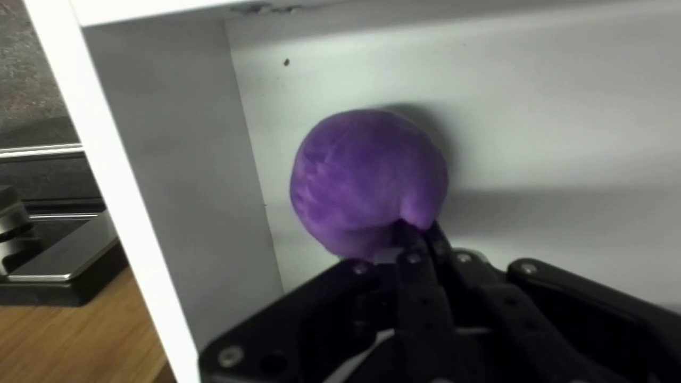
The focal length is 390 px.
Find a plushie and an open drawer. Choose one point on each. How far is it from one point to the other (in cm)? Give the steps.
Plushie: pixel (366, 170), depth ≈ 14.6 cm
Open drawer: pixel (558, 100), depth ≈ 18.2 cm
Offset in the image plane ≈ 9.8 cm
Depth offset = 18.2 − 14.6 = 3.6 cm
Straight-line distance = √(offset in the image plane² + depth offset²) = √(9.8² + 3.6²) = 10.4 cm
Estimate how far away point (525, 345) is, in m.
0.082
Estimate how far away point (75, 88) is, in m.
0.109
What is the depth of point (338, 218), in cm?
15.0
